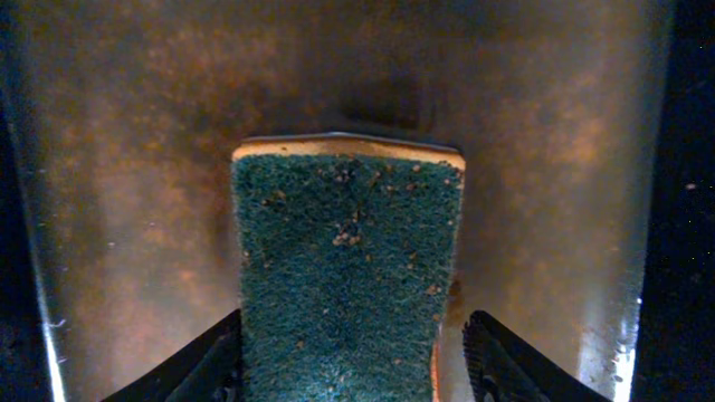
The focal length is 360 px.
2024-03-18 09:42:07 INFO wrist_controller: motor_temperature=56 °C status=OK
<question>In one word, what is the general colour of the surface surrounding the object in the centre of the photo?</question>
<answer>Brown</answer>
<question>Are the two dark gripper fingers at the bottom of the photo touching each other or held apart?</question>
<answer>The two gripper fingers are held apart.</answer>
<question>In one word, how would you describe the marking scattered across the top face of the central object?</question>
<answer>Specks</answer>
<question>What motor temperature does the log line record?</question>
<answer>56 °C</answer>
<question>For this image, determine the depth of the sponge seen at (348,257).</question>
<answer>3.0 inches.</answer>
